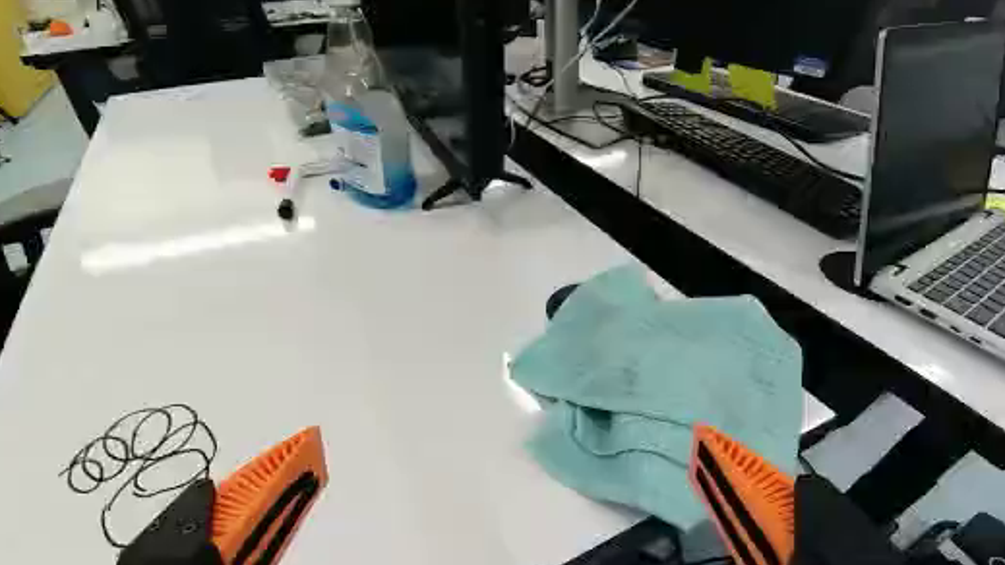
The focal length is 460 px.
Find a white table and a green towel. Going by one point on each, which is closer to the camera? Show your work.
White table: pixel (272, 337), depth ≈ 41.5 cm
Green towel: pixel (670, 395), depth ≈ 30.5 cm
Comparison: 30.5 < 41.5
Closer to the camera: green towel
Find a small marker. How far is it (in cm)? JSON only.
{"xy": [287, 196], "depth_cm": 59.7}
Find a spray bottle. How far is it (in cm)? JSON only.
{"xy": [368, 122], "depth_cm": 52.2}
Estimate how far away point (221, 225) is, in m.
0.560
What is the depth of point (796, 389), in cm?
34.3
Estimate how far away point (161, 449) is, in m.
0.328
